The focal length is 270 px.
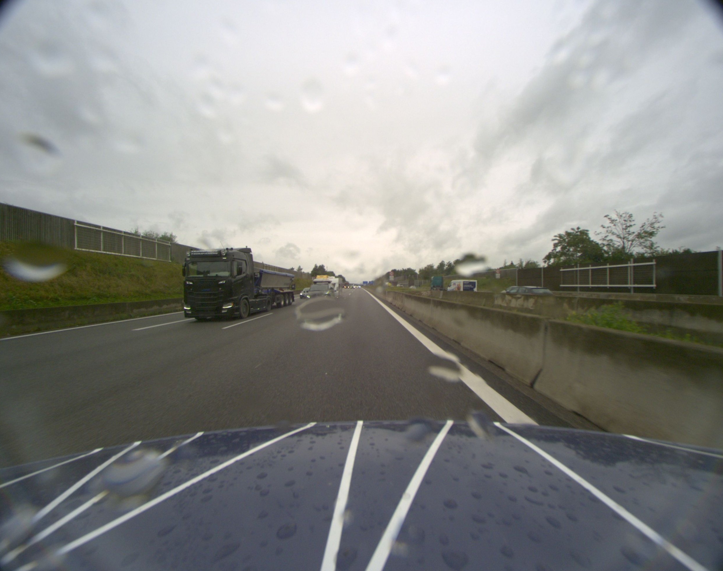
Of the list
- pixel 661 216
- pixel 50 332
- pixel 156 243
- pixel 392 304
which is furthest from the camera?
pixel 661 216

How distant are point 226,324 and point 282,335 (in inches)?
203

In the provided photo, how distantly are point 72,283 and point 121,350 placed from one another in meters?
14.1

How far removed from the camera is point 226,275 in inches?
510

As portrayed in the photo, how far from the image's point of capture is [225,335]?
9.52 metres

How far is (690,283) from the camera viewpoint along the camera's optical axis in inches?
813

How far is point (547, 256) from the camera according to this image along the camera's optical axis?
46930mm

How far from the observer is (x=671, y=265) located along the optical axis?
21756 mm

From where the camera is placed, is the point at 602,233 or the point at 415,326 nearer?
the point at 415,326

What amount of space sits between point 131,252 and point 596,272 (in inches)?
1891

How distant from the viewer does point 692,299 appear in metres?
19.1

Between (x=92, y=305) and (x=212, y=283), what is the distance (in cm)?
1014

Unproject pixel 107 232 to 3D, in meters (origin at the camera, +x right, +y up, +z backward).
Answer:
(-22.76, 4.67, -23.82)

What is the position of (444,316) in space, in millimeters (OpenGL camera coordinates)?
(2530, -941, -8128)

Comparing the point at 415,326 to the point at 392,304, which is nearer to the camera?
the point at 415,326

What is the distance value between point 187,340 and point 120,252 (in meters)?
23.9

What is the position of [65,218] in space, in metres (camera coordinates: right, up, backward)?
(-22.82, 5.14, -20.55)

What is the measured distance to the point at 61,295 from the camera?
15256mm

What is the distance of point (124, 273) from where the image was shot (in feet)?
69.6

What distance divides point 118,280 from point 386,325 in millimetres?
22064

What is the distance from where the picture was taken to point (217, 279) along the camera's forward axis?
1282 centimetres

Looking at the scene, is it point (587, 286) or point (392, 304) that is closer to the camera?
point (392, 304)

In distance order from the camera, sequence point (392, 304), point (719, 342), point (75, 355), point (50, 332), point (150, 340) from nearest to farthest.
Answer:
point (719, 342), point (75, 355), point (150, 340), point (50, 332), point (392, 304)
